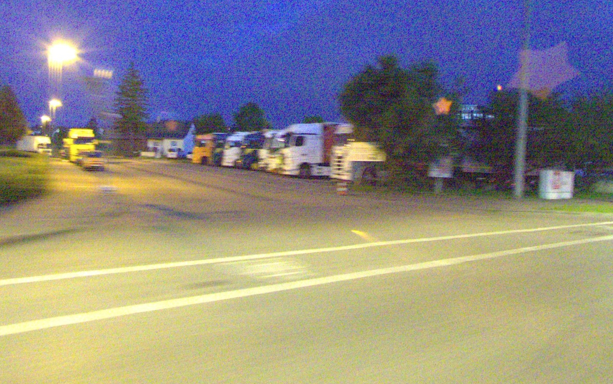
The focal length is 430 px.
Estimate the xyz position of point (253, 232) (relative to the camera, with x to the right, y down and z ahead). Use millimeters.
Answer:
(-1175, 856, 9371)

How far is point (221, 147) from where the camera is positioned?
159 feet

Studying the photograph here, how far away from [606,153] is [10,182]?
103 ft

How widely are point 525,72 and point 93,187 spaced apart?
808 inches

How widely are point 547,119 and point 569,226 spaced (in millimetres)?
14855

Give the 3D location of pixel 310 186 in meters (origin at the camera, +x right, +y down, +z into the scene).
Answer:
(0.19, -0.28, 23.60)

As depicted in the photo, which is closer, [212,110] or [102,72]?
[102,72]

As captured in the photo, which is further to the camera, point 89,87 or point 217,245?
point 89,87

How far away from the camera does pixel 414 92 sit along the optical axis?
65.6ft

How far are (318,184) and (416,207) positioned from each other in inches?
344

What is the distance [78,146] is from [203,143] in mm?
14521

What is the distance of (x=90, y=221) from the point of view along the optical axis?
31.4 ft

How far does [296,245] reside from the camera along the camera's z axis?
828 centimetres

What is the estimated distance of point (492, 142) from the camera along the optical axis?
2745 cm

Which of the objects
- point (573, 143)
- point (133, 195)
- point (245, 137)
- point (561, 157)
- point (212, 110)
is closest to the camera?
point (133, 195)

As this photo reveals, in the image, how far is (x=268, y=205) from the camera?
47.8 ft

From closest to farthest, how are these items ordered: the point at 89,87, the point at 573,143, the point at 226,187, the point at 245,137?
the point at 89,87 → the point at 226,187 → the point at 573,143 → the point at 245,137

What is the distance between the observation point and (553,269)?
7007 mm

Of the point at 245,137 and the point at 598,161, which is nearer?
the point at 598,161

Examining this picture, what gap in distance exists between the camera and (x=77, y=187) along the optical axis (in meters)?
16.2

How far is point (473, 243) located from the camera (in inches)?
355

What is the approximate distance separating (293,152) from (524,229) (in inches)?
802

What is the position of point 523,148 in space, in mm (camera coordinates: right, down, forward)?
(10533, -2080, 21736)
